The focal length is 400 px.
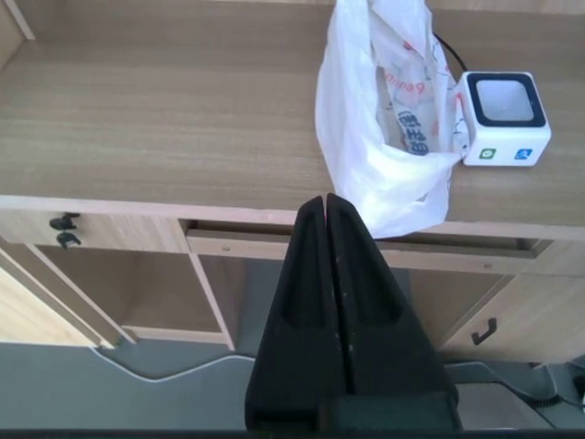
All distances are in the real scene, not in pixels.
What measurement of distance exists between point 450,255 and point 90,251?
70.3 centimetres

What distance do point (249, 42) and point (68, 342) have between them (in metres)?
0.83

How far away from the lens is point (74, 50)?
65.6 cm

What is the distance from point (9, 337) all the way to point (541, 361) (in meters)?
1.31

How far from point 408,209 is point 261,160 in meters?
0.20

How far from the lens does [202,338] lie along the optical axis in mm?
1042

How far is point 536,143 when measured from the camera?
0.50 meters

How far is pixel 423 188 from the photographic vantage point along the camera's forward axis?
0.43 meters

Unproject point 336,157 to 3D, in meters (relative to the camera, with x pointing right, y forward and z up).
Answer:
(0.048, 0.445, 0.068)

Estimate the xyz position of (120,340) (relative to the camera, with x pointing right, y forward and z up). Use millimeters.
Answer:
(-476, 1083, -334)

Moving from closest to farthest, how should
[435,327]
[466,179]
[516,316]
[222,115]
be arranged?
[466,179], [222,115], [516,316], [435,327]

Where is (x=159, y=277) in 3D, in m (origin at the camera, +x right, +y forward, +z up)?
(-0.364, 1.076, -0.157)

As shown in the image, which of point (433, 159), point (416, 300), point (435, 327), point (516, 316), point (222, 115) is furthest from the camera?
point (416, 300)

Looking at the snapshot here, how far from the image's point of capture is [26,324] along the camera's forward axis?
0.88 metres

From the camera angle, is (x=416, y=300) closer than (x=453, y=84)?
No

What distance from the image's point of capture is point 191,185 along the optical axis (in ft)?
1.63

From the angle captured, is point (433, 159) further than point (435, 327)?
No

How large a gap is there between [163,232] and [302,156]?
0.22 meters

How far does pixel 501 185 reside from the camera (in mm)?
512

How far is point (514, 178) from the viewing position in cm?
51.9

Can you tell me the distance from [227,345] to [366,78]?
876mm

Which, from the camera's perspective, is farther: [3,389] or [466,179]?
[3,389]

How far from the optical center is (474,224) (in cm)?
48.2
